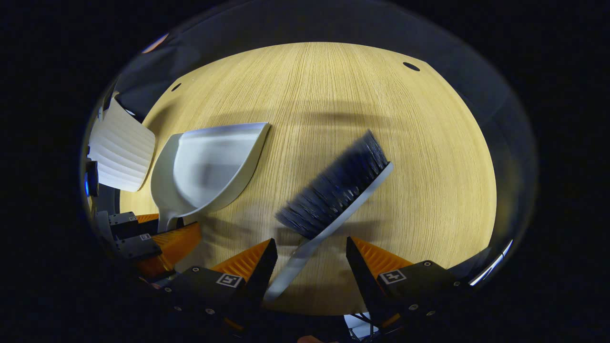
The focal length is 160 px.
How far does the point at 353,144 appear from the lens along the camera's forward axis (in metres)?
0.16

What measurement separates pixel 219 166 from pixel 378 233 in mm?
209

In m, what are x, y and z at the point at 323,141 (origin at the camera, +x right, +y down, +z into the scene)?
(0.020, -0.045, 0.171)

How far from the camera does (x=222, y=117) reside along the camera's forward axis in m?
0.20

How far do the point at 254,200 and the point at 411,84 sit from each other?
13.89 inches

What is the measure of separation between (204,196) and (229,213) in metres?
0.05

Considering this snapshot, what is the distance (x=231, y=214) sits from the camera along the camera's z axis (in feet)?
0.52

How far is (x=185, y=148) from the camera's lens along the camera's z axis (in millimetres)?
196

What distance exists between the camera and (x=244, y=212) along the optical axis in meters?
0.16

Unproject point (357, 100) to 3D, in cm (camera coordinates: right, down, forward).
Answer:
(7.5, -12.3, 18.6)

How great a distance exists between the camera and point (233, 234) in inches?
5.90

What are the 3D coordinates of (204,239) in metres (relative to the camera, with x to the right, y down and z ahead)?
(-0.133, 0.095, 0.150)

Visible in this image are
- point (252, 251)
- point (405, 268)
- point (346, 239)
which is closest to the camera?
point (405, 268)

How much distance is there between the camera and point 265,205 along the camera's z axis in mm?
157

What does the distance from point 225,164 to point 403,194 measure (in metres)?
0.22

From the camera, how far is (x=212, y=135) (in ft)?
0.63

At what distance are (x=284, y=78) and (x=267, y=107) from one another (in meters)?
0.09

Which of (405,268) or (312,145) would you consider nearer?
(405,268)

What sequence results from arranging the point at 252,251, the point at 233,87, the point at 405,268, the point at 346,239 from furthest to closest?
the point at 233,87, the point at 346,239, the point at 252,251, the point at 405,268

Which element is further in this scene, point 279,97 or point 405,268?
point 279,97

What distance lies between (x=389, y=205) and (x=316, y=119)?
14.4 cm

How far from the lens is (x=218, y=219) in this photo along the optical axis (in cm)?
15.7

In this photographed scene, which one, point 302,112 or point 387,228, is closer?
point 387,228
